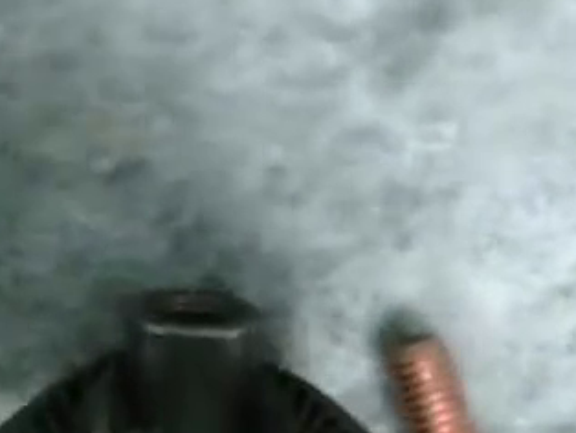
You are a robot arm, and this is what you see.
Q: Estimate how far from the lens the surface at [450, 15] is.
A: The surface at [450, 15] sits about 9.4 centimeters away.
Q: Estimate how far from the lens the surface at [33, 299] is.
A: The surface at [33, 299] sits about 10.0 centimeters away.
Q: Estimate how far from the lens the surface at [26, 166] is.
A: The surface at [26, 166] sits about 9.7 centimeters away.
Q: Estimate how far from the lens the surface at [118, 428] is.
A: The surface at [118, 428] sits about 9.8 centimeters away.
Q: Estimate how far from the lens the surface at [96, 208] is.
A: The surface at [96, 208] sits about 9.8 centimeters away.
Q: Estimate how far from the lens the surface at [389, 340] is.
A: The surface at [389, 340] sits about 10.2 centimeters away.
